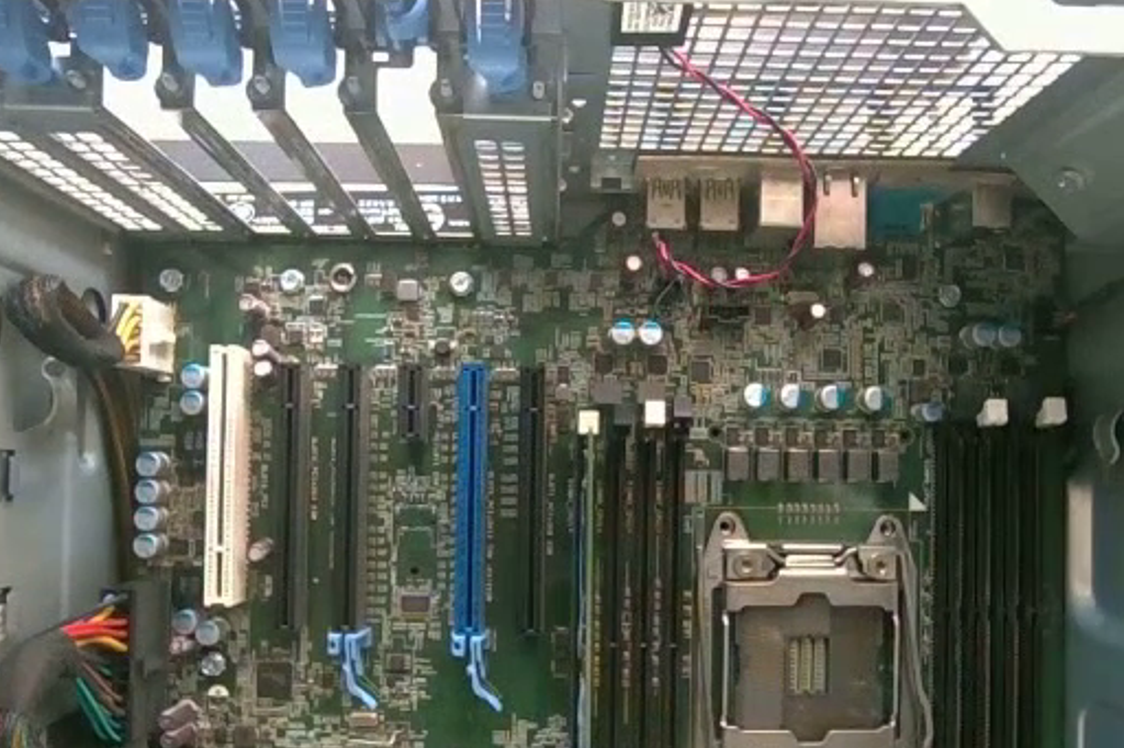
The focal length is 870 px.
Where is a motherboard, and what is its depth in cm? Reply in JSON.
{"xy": [503, 514], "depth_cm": 30.1}
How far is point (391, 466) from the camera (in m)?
0.30
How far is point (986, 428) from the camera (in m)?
0.30
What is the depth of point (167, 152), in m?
0.22
